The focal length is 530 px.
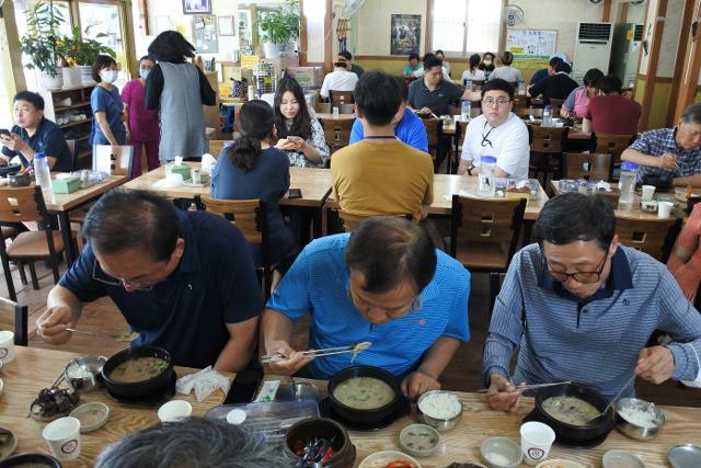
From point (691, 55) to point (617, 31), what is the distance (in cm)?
420

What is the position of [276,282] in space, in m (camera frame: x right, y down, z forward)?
(-0.52, 0.34, 3.79)

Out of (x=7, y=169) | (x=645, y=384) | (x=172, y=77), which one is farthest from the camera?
(x=172, y=77)

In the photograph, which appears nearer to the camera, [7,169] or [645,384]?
[645,384]

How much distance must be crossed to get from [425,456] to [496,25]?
38.6 feet

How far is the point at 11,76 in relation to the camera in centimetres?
579

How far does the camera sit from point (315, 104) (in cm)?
741

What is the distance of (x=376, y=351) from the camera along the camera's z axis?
1751 mm

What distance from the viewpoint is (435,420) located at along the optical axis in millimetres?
1367

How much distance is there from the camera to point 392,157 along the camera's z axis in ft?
9.34

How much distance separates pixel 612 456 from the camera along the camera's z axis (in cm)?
127

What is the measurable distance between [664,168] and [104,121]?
510 centimetres

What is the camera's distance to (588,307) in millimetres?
1682

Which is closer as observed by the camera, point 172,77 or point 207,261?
point 207,261

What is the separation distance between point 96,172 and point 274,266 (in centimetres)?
168

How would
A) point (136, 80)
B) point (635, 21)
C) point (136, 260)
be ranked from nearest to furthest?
point (136, 260)
point (136, 80)
point (635, 21)

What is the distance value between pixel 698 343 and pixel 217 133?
7.25 metres

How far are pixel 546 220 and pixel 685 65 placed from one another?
8.27 meters

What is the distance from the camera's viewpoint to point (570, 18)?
1126 cm

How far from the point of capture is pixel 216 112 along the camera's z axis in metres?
7.89

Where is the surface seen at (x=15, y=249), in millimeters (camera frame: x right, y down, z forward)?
(-2204, 101, 3516)

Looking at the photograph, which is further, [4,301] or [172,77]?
[172,77]

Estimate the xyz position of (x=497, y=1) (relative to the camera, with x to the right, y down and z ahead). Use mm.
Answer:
(3132, -4936, 11344)
